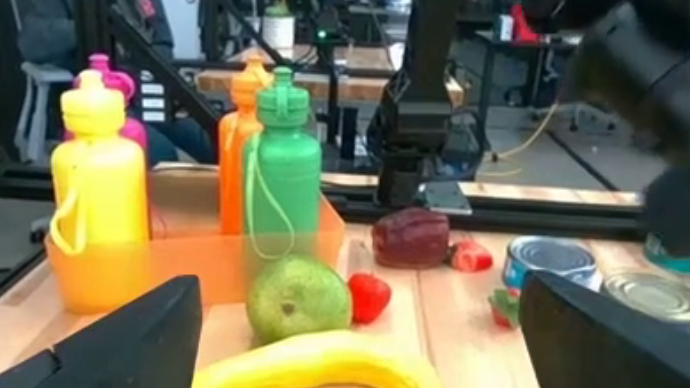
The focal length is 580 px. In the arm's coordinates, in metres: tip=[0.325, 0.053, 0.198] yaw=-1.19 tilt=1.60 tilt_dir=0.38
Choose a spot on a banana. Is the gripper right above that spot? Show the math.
Banana: at (313, 360)
Going straight down, the gripper lands: below the image
Offset right in the image ≈ -0.016 m
Offset up in the image ≈ 0.242 m
Image right, in the arm's axes = (cos(yaw), sin(yaw)) = (cos(-1.19), sin(-1.19)) = (0.372, -0.928)
Image up, in the arm's axes = (-sin(yaw), cos(yaw)) = (0.928, 0.372)
Move = offset right · image right + offset up · image up = -0.016 · (0.372, -0.928) + 0.242 · (0.928, 0.372) = (0.219, 0.105) m
Target = tip + move = (0.325, 0.053) + (0.219, 0.105) = (0.544, 0.158) m
Length of the move = √(0.219² + 0.105²) = 0.243 m
Lined up (within 0.02 m)? 0.243 ≥ 0.02, so no
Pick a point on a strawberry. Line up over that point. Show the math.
Strawberry: at (371, 291)
Going straight down, the gripper lands: below the image
Offset right in the image ≈ 0.033 m
Offset up in the image ≈ 0.342 m
Image right, in the arm's axes = (cos(yaw), sin(yaw)) = (cos(-1.19), sin(-1.19)) = (0.372, -0.928)
Image up, in the arm's axes = (-sin(yaw), cos(yaw)) = (0.928, 0.372)
Move = offset right · image right + offset up · image up = 0.033 · (0.372, -0.928) + 0.342 · (0.928, 0.372) = (0.330, 0.097) m
Target = tip + move = (0.325, 0.053) + (0.330, 0.097) = (0.655, 0.150) m
Length of the move = √(0.330² + 0.097²) = 0.344 m
Lined up before moving (within 0.02 m)? 0.344 ≥ 0.02, so no
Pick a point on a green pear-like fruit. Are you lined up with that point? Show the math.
Green pear-like fruit: at (300, 302)
Going straight down, the gripper lands: below the image
Offset right in the image ≈ -0.025 m
Offset up in the image ≈ 0.278 m
Image right, in the arm's axes = (cos(yaw), sin(yaw)) = (cos(-1.19), sin(-1.19)) = (0.372, -0.928)
Image up, in the arm's axes = (-sin(yaw), cos(yaw)) = (0.928, 0.372)
Move = offset right · image right + offset up · image up = -0.025 · (0.372, -0.928) + 0.278 · (0.928, 0.372) = (0.249, 0.127) m
Target = tip + move = (0.325, 0.053) + (0.249, 0.127) = (0.574, 0.180) m
Length of the move = √(0.249² + 0.127²) = 0.280 m
Lined up (within 0.02 m)? 0.280 ≥ 0.02, so no
